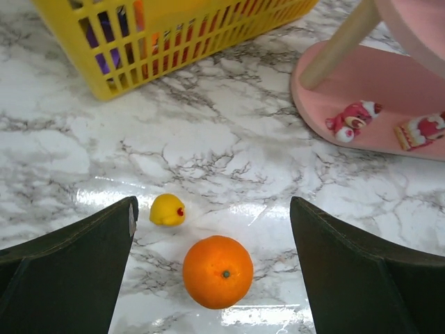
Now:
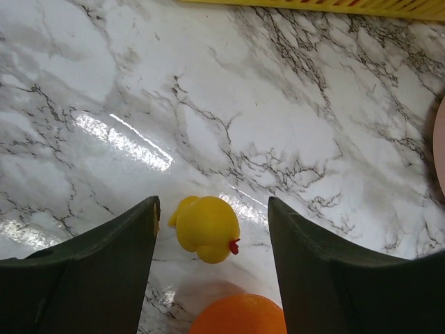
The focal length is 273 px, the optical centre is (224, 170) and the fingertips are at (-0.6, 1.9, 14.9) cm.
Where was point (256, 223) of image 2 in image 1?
[202, 200]
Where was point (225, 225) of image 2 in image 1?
[171, 204]
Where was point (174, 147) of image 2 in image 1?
[137, 179]
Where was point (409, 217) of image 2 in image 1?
[303, 156]
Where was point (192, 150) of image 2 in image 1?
[148, 176]
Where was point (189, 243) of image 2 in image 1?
[159, 221]
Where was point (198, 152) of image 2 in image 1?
[151, 175]
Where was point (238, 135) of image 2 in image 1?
[170, 156]
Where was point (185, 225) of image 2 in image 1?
[154, 214]
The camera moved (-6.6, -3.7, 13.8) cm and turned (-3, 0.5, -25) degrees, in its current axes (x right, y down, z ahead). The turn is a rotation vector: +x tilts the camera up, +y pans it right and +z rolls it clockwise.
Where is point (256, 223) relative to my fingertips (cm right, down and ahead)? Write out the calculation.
Same point in image 1: (202, 200)
Lens distortion: small
Corrected for the turn = (202, 200) rotated by (3, -0.5, 25) degrees = (192, 174)
Parallax in x = 192 - 256 = -64 px
Pixels from centre = 192 - 224 = -32 px
Depth = (focal length × move right - pixels from centre × move ahead) / parallax = (273 × (-6.6) - (-32) × 13.8) / (-64) = (-1801.8 - (-441.6)) / (-64) = -1360.2 / (-64) = 21.3 cm
Right of the camera = (x - centre x) × depth / focal length = (256 - 224) × 21.3 / 273 = 2.5 cm
Down from the camera = (y - centre y) × depth / focal length = (223 - 170) × 21.3 / 273 = 4.1 cm
Offset = (right, down, depth) - fingertips = (2.5, 4.1, 21.3) - (-0.6, 1.9, 14.9) = (3.1, 2.2, 6.4) cm
Would the fingertips close on that exact spot? no
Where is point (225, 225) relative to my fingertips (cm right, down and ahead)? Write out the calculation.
Same point in image 1: (171, 204)
Lens distortion: small
Corrected for the turn = (171, 204) rotated by (3, -0.5, 25) degrees = (162, 164)
Parallax in x = 162 - 225 = -63 px
Pixels from centre = 162 - 224 = -62 px
Depth = (focal length × move right - pixels from centre × move ahead) / parallax = (273 × (-6.6) - (-62) × 13.8) / (-63) = (-1801.8 - (-855.6)) / (-63) = -946.2 / (-63) = 15.0 cm
Right of the camera = (x - centre x) × depth / focal length = (225 - 224) × 15.0 / 273 = 0.1 cm
Down from the camera = (y - centre y) × depth / focal length = (225 - 170) × 15.0 / 273 = 3.0 cm
Offset = (right, down, depth) - fingertips = (0.1, 3.0, 15.0) - (-0.6, 1.9, 14.9) = (0.7, 1.1, 0.1) cm
Would the fingertips close on that exact spot? yes
